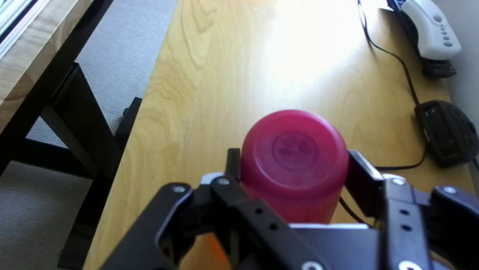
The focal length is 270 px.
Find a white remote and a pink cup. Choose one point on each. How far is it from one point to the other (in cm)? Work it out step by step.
White remote: at (430, 29), depth: about 44.8 cm
Pink cup: at (293, 154), depth: about 15.3 cm
Gap across the image: about 33.3 cm
Depth gap = 44.8 - 15.3 = 29.5 cm
Distance = sqrt(gap across the image^2 + depth gap^2) = sqrt(33.3^2 + 29.5^2) = 44.5 cm
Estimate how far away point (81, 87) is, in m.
0.555
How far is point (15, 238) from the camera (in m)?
0.913
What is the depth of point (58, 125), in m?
0.549
